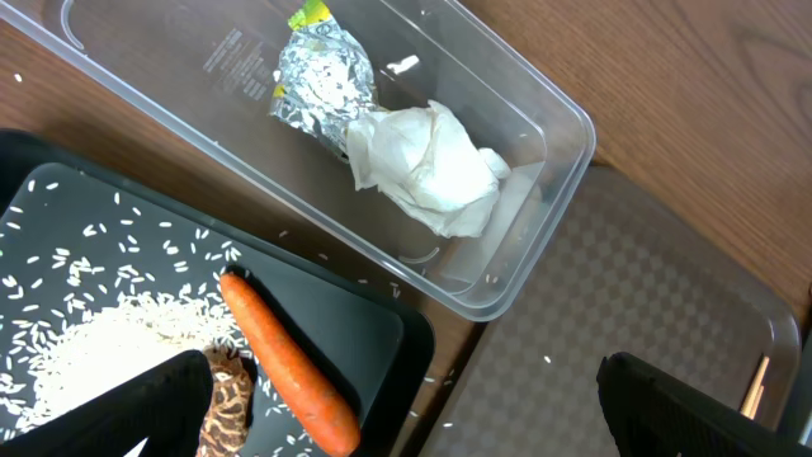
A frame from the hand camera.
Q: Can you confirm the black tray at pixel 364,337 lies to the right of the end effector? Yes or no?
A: No
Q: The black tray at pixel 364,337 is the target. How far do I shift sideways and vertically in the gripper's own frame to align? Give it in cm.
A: 3.0 cm to the left, 12.3 cm down
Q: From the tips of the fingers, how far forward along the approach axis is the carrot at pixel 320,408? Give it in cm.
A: 10.7 cm
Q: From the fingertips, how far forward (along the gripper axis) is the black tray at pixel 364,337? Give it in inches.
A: 6.1 in
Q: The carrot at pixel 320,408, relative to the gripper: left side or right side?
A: Left
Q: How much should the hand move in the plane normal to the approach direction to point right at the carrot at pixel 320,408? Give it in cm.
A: 5.4 cm to the left, 13.9 cm down
